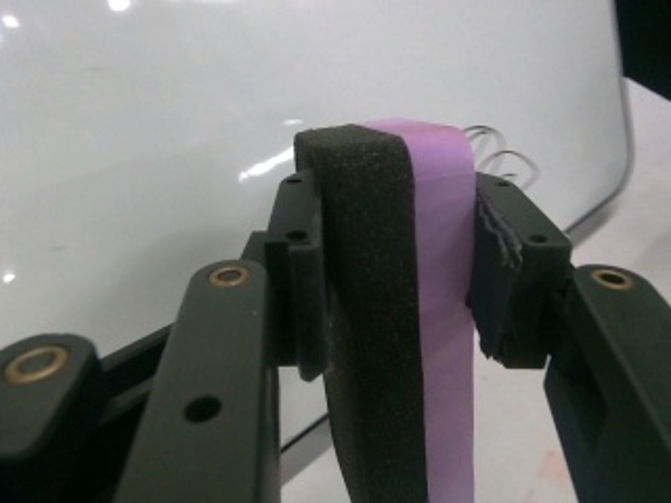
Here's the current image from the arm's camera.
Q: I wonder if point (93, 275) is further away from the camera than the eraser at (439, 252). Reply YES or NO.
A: YES
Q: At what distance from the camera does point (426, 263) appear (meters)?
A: ~0.101 m
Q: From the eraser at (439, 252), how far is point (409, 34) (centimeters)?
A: ~15.0 cm
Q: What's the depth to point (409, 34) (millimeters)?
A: ~211 mm
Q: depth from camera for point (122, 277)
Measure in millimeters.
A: ~162 mm
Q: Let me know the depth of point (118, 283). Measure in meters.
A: ~0.161 m
